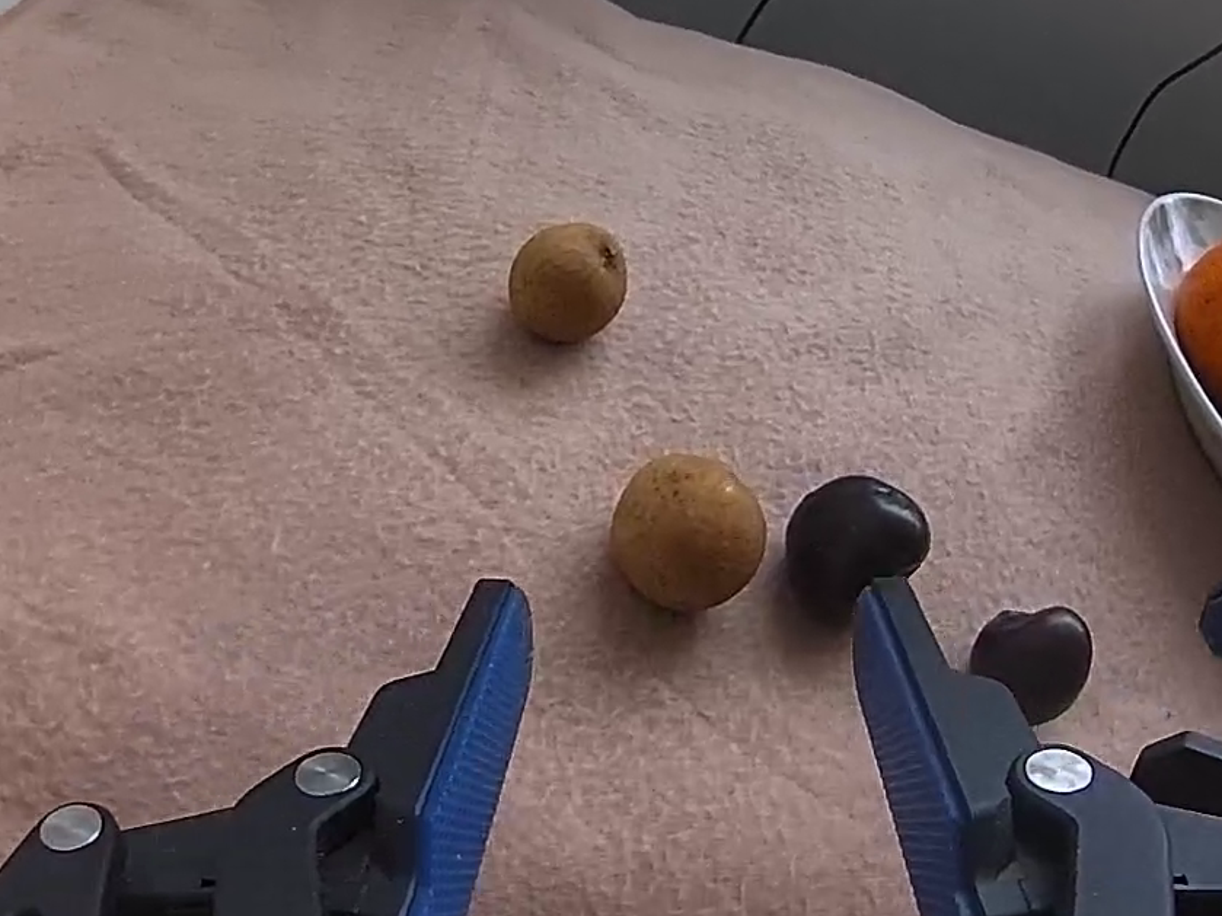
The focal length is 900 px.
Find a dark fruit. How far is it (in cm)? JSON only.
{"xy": [852, 530], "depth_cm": 16.2}
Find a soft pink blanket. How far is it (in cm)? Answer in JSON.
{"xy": [131, 418], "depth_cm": 14.5}
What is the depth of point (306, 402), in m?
0.162
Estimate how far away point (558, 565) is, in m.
0.156
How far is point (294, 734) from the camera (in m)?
0.120
